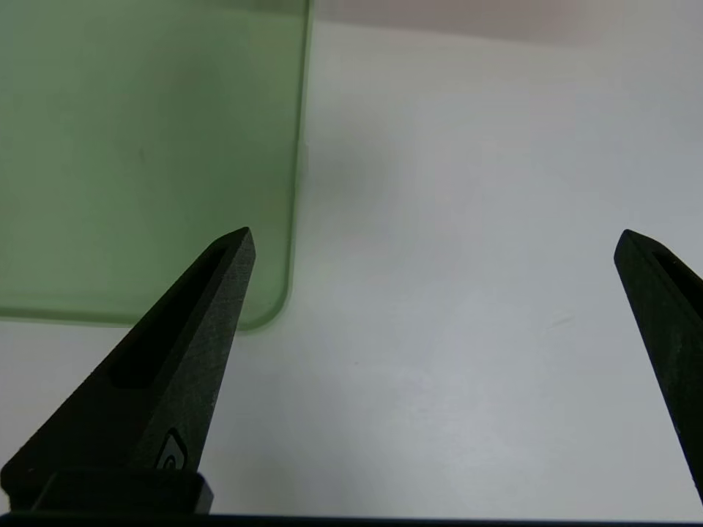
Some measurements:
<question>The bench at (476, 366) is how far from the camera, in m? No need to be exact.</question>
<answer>Looks like 0.34 m.</answer>
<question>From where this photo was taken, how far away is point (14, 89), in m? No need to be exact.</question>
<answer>0.34 m from the camera.</answer>
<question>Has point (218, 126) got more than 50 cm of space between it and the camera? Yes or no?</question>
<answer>No</answer>
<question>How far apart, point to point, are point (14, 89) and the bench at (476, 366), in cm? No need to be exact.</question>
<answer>approx 37 cm</answer>
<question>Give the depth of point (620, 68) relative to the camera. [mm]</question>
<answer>Around 344 mm.</answer>
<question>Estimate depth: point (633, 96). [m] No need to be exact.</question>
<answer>Roughly 0.34 m from the viewpoint.</answer>
